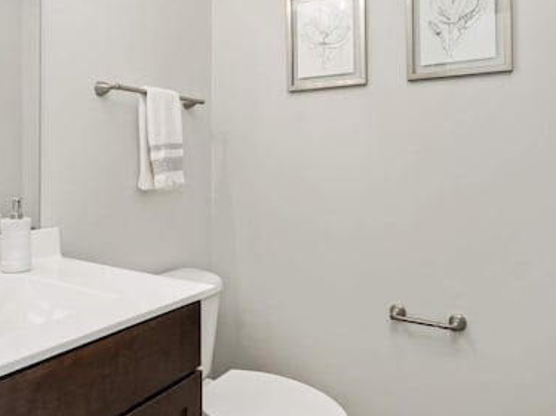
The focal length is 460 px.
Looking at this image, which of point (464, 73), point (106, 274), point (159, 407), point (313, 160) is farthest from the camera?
point (313, 160)

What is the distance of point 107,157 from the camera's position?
1.40 meters

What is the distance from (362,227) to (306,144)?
360 millimetres

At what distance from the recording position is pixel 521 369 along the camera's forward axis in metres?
1.47

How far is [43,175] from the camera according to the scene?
3.95 ft

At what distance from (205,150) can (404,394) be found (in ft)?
3.72

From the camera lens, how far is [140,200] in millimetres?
1551

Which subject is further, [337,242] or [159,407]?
[337,242]

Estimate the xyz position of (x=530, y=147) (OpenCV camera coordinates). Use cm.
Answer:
(71, -18, 141)

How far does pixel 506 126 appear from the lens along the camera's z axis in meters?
1.42

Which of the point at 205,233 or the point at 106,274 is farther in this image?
the point at 205,233

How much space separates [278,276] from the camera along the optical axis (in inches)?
71.7

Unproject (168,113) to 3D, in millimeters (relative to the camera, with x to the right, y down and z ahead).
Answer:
(-385, -331, 1531)

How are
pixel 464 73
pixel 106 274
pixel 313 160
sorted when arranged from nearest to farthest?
pixel 106 274 < pixel 464 73 < pixel 313 160

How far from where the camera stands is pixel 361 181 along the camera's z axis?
1.63 m

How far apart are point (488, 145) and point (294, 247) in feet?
2.42

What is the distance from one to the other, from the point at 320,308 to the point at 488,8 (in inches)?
44.3

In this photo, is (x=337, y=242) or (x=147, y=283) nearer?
(x=147, y=283)

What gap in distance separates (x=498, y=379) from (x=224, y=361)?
1012 mm

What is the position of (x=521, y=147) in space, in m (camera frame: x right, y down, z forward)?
(0.69, -0.18, 1.42)

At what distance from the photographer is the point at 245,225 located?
1866 millimetres

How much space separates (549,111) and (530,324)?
610mm

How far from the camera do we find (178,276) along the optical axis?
1654 millimetres
